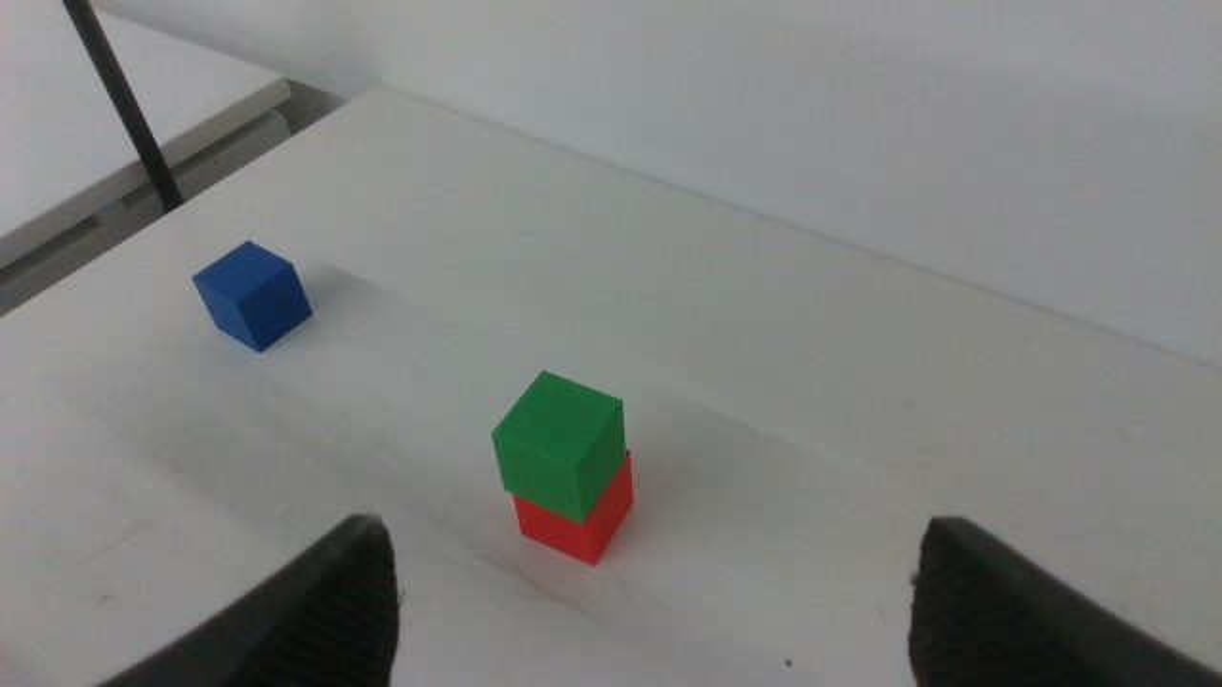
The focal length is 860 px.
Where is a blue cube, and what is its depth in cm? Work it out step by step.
Position in the image: (251, 294)
Opposite edges: (227, 255), (281, 336)
Size in pixels = sqrt((281 - 227)**2 + (336 - 255)**2) = 97 px
Actual size ~ 6.7 cm
Distance from the camera = focal length * actual size / size in pixels = 860 * 6.7 / 97 = 59.4 cm
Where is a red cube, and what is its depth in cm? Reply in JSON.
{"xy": [589, 537], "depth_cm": 48.2}
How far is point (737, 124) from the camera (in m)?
0.677
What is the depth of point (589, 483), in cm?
45.7
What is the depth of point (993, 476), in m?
0.537
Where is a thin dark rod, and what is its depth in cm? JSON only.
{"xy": [125, 100], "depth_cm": 73.4}
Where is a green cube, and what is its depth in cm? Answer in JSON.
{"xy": [560, 436], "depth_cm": 44.3}
